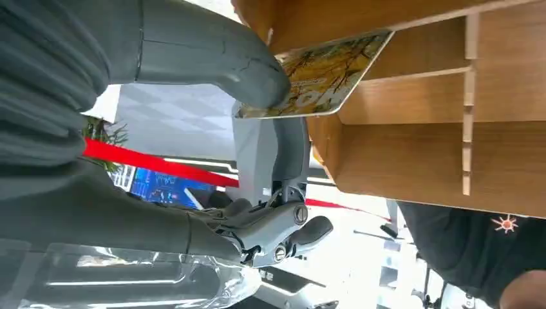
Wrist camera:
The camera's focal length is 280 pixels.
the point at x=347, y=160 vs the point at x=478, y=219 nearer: The point at x=347, y=160.
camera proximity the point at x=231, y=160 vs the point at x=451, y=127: The point at x=451, y=127.
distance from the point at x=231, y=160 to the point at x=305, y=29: 576 cm.
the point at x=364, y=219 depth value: 585 cm.
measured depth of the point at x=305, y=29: 14 cm.
